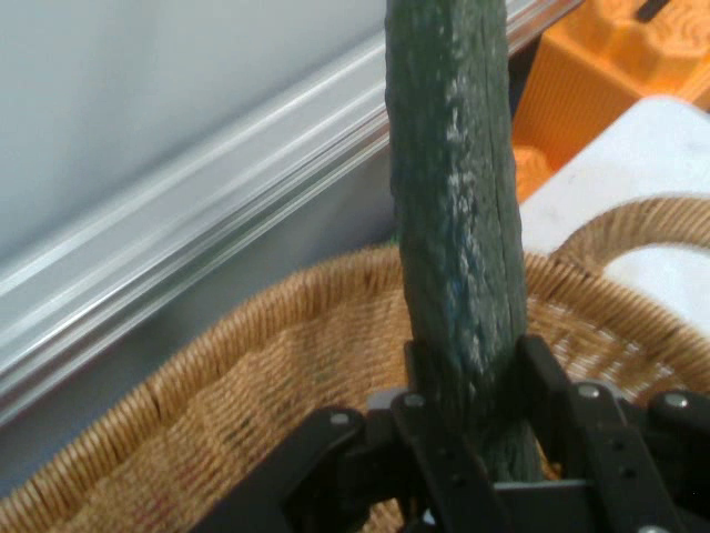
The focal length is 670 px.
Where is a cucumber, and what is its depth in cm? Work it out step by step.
Position in the image: (447, 44)
Opposite edges: (400, 245), (520, 235)
Size in the image = √((520 - 400)² + (245 - 235)²) = 120 px
Actual size ≈ 3.1 cm
Distance = focal length · actual size / size in the image = 670 · 3.1 / 120 = 17.3 cm
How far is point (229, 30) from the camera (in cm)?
44.4
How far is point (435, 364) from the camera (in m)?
0.170
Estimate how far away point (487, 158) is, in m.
0.167
